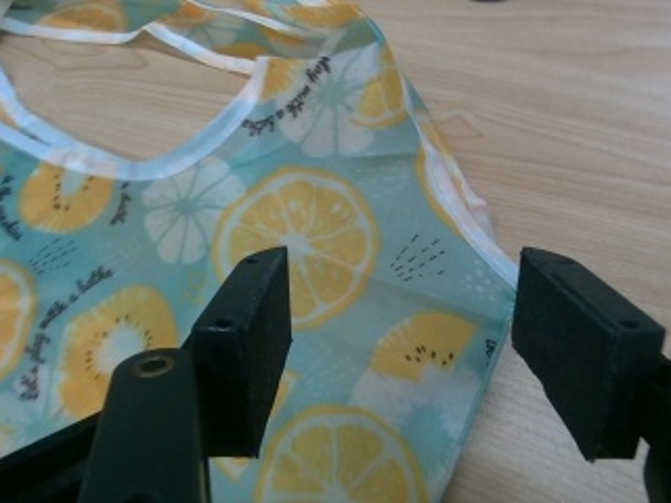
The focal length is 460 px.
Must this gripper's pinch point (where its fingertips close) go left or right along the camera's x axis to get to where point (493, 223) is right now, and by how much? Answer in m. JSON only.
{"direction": "right", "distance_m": 0.041}

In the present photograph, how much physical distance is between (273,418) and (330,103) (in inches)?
4.76

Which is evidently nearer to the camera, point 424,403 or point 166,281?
point 424,403

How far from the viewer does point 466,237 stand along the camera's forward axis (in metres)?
0.151

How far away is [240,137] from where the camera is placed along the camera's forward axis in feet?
0.620

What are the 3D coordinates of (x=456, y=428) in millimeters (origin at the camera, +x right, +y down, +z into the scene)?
(36, 53, 133)

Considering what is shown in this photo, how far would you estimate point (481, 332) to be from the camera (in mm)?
139

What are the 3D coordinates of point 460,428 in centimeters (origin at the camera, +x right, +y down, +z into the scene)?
(3.7, 5.3, 13.3)

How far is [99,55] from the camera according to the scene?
22.0cm

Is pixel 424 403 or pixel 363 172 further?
pixel 363 172

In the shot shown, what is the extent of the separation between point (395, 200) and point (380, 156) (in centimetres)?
2.0

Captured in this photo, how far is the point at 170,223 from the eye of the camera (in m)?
0.177

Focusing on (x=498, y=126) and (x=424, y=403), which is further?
(x=498, y=126)

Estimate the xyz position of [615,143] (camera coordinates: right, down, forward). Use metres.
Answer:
(0.106, -0.041, 0.166)

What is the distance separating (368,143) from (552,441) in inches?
4.70

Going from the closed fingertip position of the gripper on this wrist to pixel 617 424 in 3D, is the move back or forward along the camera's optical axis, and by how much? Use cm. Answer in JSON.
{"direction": "back", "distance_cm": 4.4}

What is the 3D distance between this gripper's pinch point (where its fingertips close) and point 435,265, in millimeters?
42

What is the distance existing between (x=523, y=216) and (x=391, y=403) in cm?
8.0

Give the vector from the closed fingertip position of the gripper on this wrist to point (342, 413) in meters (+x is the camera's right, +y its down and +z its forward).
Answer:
(-0.014, 0.043, 0.027)

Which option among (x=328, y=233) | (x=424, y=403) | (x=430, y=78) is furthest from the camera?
(x=430, y=78)

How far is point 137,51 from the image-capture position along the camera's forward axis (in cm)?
21.9

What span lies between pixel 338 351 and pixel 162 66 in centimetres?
15.8

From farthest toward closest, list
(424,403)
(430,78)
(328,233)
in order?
(430,78) → (328,233) → (424,403)

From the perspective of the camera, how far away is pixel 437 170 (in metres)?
0.164

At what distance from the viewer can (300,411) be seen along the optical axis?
0.141 metres

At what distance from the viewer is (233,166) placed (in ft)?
0.602

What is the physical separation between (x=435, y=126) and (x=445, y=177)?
0.088 ft
